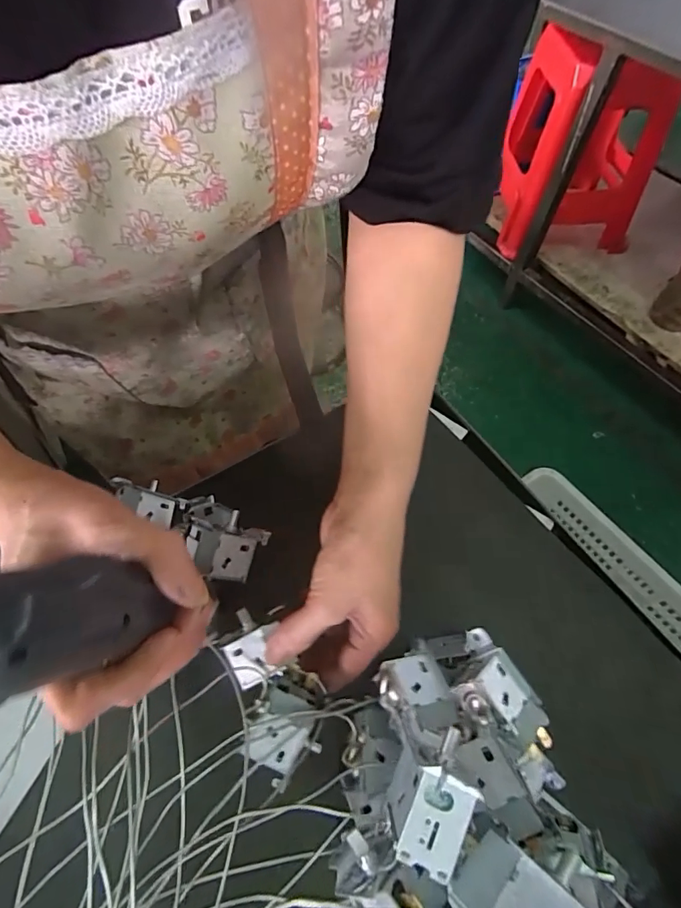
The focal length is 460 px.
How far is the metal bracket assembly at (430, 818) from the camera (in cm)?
19.4
